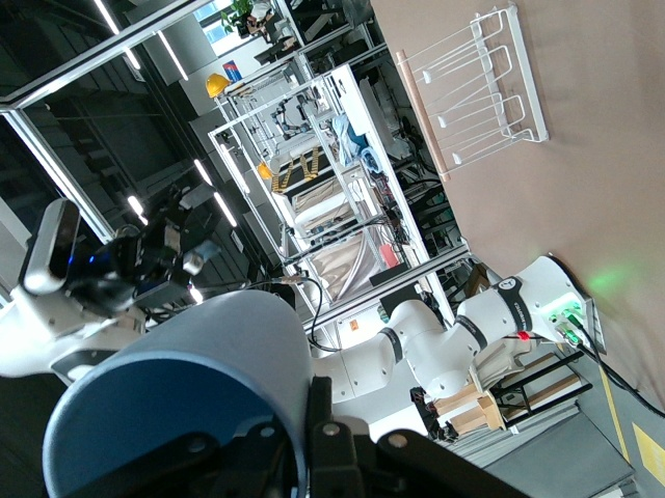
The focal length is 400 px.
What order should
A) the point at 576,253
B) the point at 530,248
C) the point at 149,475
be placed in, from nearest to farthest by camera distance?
the point at 149,475
the point at 576,253
the point at 530,248

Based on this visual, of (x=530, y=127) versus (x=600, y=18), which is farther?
(x=530, y=127)

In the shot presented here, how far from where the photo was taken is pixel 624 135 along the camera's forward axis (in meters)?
0.54

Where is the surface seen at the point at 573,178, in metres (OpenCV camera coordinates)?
(0.420, -0.127, 0.703)

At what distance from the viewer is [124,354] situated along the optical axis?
0.12 m

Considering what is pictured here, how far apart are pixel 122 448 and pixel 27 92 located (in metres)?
1.58

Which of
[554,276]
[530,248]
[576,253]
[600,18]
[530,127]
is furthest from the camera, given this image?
[530,248]

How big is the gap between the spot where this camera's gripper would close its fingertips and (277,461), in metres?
0.06

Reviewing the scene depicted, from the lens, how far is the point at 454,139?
3.671 feet

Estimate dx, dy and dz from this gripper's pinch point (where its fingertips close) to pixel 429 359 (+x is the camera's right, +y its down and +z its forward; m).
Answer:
(0.206, 0.165, 0.663)

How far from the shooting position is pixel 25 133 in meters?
1.28

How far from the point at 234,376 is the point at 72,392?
0.05 m

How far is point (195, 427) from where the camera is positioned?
0.600 ft

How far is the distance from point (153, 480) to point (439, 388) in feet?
2.61

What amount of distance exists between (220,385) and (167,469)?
3.96 inches

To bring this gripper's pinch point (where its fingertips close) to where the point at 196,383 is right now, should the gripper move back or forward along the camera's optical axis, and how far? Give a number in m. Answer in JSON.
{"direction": "forward", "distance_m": 0.026}

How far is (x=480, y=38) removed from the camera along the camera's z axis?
0.75m

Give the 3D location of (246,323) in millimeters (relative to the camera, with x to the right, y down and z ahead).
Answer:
(-33, 27, 149)

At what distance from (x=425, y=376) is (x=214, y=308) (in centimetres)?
74.6

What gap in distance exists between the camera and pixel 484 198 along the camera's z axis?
3.872ft

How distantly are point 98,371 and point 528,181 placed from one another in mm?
908

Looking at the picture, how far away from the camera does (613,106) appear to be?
0.53m

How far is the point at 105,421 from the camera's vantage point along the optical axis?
14.4 cm

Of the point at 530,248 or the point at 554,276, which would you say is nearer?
the point at 554,276

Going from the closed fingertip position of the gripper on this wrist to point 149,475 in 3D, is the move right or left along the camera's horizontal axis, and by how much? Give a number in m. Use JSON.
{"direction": "left", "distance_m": 0.034}

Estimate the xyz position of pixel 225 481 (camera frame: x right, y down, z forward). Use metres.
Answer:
(-0.024, 0.051, 0.088)
